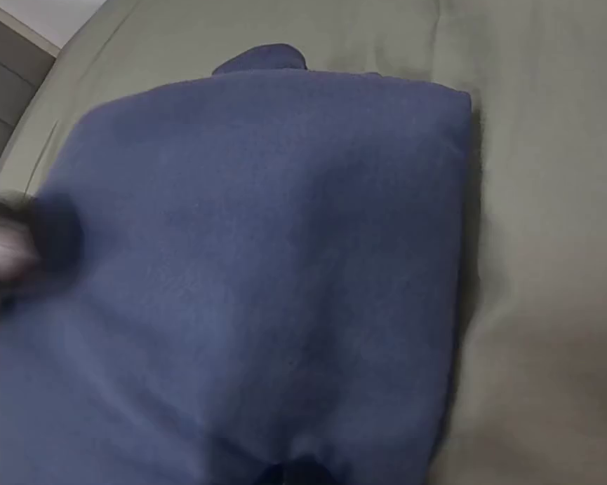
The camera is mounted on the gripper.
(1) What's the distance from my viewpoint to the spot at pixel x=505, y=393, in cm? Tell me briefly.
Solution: The spot at pixel x=505, y=393 is at a depth of 8.7 centimetres.
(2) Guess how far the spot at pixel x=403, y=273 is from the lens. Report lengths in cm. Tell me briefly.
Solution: The estimated depth of the spot at pixel x=403, y=273 from the camera is 10.7 centimetres.
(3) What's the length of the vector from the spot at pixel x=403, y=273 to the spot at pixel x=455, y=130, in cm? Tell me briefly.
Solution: The spot at pixel x=403, y=273 and the spot at pixel x=455, y=130 are 4.8 centimetres apart.
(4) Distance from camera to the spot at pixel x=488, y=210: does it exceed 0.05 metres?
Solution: Yep.
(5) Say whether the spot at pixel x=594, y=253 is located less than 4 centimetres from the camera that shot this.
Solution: Nope.
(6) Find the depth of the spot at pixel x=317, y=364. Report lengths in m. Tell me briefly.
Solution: The spot at pixel x=317, y=364 sits 0.102 metres from the camera.
